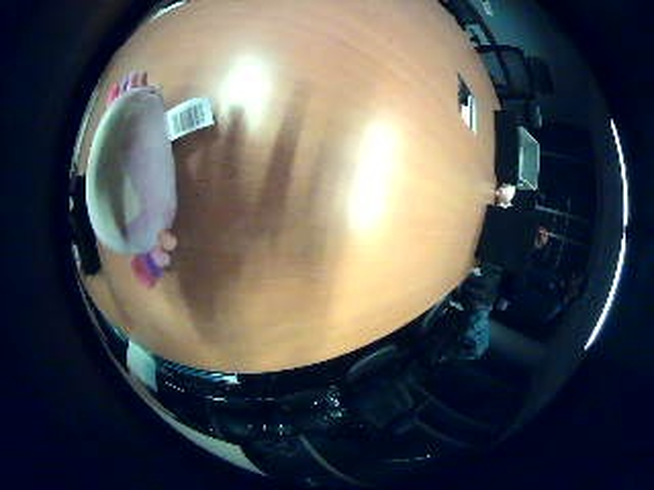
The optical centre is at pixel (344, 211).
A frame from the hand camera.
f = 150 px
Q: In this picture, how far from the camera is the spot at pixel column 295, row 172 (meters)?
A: 0.147m
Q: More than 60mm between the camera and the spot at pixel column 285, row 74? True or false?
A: True
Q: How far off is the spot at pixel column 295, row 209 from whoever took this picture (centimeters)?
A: 15.5cm
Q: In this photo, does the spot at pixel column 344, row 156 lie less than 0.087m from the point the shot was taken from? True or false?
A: False
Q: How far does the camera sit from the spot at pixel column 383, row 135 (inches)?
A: 7.5in
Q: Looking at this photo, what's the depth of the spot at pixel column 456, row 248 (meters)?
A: 0.430m
